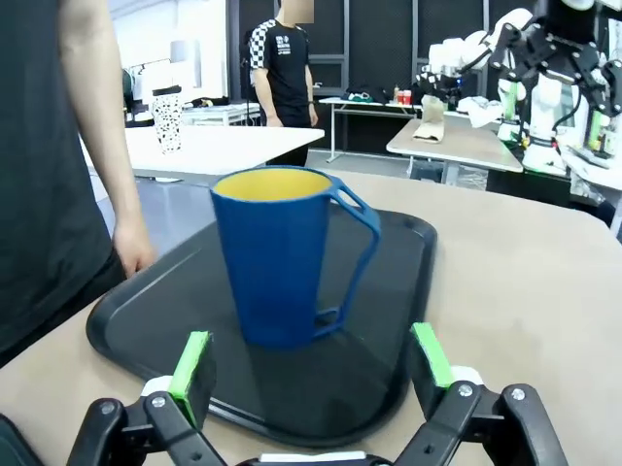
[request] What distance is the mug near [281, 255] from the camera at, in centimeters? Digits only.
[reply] 20.9
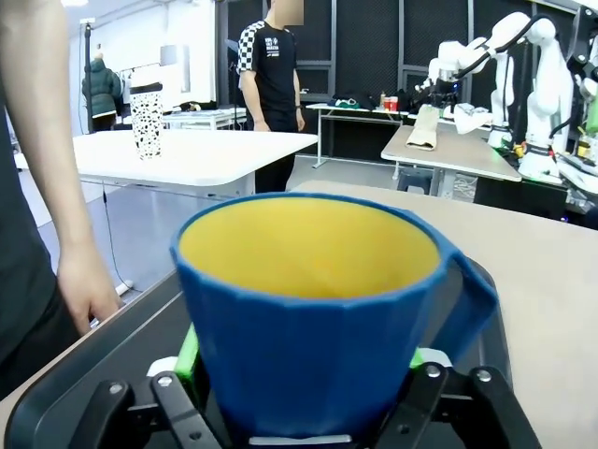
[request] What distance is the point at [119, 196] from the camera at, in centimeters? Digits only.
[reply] 307.6
